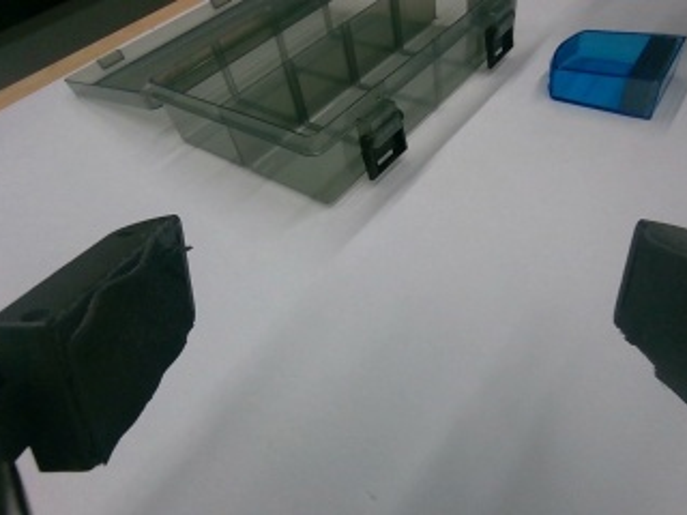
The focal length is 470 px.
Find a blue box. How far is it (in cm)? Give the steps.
Position in the image: (612, 71)
Opposite edges: (553, 59), (667, 78)
Size in pixels = √((667 - 553)² + (78 - 59)²) = 116 px
True size ≈ 5.9 cm
Distance = focal length · true size / size in pixels = 470 · 5.9 / 116 = 23.9 cm
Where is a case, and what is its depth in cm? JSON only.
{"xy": [312, 97], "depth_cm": 27.4}
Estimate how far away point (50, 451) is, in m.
0.066
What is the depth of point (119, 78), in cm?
35.8
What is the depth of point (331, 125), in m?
0.202
